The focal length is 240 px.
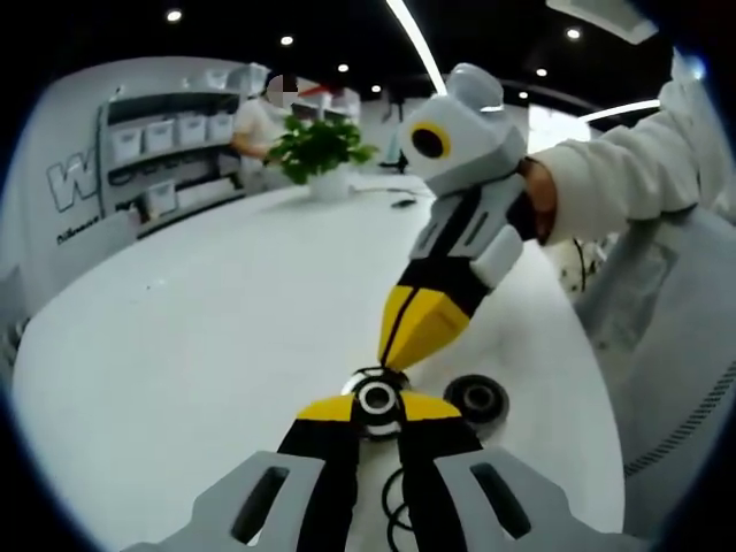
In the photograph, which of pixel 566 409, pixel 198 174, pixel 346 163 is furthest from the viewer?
pixel 198 174

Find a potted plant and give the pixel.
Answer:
[322,150]

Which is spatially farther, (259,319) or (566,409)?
(259,319)

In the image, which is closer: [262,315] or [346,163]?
[262,315]

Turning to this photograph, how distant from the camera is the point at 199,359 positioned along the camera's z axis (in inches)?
6.52

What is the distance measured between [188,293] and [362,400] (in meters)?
0.288

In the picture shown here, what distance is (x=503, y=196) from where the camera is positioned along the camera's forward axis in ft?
0.390

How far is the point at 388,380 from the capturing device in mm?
131

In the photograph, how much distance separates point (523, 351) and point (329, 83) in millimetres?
4941

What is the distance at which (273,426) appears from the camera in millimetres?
124

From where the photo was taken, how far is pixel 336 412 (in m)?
0.092

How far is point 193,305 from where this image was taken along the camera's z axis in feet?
0.783

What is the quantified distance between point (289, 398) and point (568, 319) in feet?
0.920

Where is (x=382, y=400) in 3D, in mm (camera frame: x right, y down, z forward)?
(5, 64, 122)

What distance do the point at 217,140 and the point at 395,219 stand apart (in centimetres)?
209.6

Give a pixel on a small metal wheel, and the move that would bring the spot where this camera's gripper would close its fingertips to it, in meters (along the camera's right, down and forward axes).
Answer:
(378, 399), offset (0.000, 0.004, 0.006)

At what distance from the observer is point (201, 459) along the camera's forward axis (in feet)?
0.299

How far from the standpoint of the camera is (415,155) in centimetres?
14.7

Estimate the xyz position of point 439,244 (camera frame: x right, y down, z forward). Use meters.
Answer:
(0.042, -0.024, 0.150)
